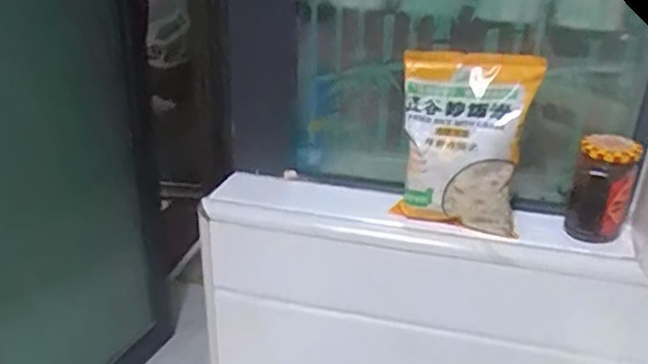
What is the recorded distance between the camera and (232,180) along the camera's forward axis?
853 mm

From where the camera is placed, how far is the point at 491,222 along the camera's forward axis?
2.292 ft

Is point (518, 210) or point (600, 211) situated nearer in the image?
point (600, 211)

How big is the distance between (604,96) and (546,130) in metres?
0.07

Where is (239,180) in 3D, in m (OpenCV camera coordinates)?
(-0.114, -0.002, 0.850)

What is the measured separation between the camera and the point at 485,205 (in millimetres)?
694

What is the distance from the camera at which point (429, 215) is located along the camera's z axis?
72.3 cm

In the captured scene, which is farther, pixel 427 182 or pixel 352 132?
pixel 352 132

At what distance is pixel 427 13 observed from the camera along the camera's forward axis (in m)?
0.71

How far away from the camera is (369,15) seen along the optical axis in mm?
763

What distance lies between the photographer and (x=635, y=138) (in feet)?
2.37

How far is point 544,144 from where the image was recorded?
768 mm

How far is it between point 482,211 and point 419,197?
0.234 ft

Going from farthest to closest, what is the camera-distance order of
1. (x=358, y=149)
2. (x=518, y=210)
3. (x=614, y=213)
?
(x=358, y=149)
(x=518, y=210)
(x=614, y=213)

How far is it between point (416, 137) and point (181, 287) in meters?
1.93

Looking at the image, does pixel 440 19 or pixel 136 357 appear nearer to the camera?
pixel 440 19

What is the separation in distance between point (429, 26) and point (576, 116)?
20.5 cm

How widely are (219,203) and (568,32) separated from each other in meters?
0.45

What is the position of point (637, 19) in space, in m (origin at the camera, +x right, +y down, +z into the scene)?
(0.338, -0.175, 0.684)

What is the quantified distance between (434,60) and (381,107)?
133 mm

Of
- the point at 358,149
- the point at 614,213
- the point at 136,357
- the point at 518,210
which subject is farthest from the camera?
the point at 136,357

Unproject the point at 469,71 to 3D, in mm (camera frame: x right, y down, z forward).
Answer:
(164, -125, 709)

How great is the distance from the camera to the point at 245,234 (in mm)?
762
